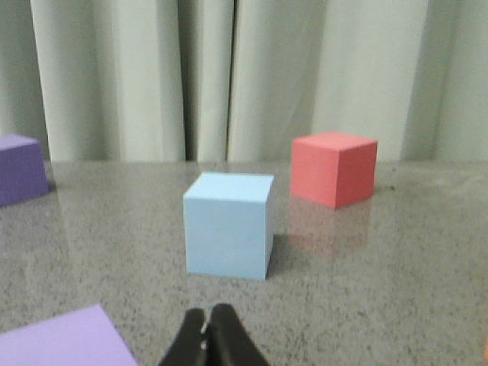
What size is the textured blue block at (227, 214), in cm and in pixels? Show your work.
Real size ≈ 8.3 cm
Edge pixels: (225, 276), (230, 174)
Size in the image = √((230 - 225)² + (276 - 174)²) = 102 px
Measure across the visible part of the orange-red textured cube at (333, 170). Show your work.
Real size ≈ 8.1 cm
Edge pixels: (292, 168), (373, 172)
Size in the image = √((373 - 292)² + (172 - 168)²) = 81 px
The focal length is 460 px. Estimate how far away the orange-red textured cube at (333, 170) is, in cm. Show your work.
Depth = focal length · real size / size in the image = 460 · 8.1 / 81 = 46.0 cm
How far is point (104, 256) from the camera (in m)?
0.379
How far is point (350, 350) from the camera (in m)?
0.260
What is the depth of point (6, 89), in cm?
65.1
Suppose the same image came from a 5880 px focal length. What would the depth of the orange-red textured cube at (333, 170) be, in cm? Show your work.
Depth = focal length · real size / size in the image = 5880 · 8.1 / 81 = 588.0 cm
